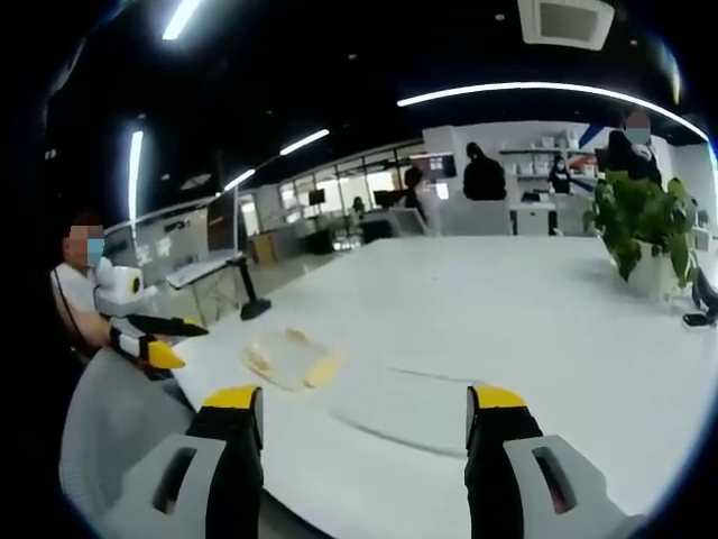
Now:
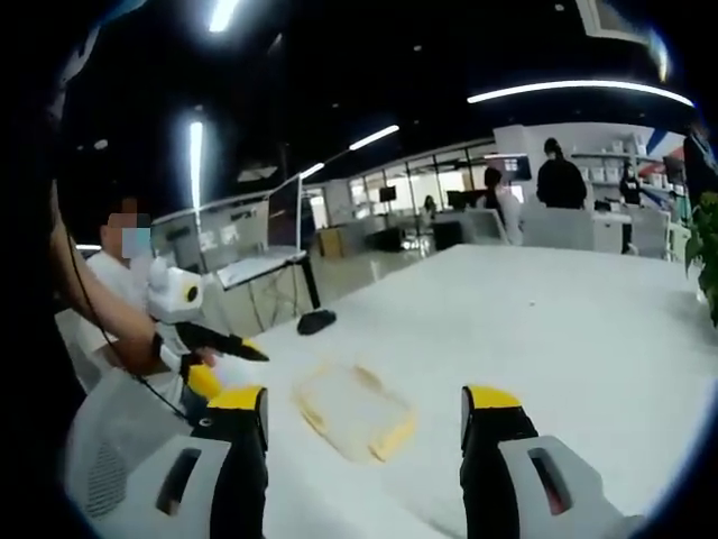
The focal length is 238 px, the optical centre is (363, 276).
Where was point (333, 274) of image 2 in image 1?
[268, 277]
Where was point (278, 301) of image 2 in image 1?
[220, 302]
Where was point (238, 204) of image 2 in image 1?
[171, 215]
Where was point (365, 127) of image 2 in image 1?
[296, 132]
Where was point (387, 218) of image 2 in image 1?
[317, 220]
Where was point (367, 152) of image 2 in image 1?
[297, 156]
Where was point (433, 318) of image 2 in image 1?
[350, 295]
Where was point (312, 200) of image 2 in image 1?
[243, 207]
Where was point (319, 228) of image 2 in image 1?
[250, 235]
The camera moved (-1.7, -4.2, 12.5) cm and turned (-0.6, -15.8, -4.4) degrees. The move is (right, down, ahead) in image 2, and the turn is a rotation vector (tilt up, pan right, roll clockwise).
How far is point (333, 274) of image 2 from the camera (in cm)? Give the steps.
In image 1: (268, 277)
Lens distortion: small
With the camera's turn undone = (268, 277) rotated by (0.6, 15.8, 4.4) degrees = (338, 270)
Disparity in x = 338 - 333 = 5 px, too small to triangulate
Depth by eye ~ 424.4 cm
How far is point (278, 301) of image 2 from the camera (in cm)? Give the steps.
In image 1: (220, 302)
Lens distortion: too large to triangulate
Depth by eye ~ 99.9 cm
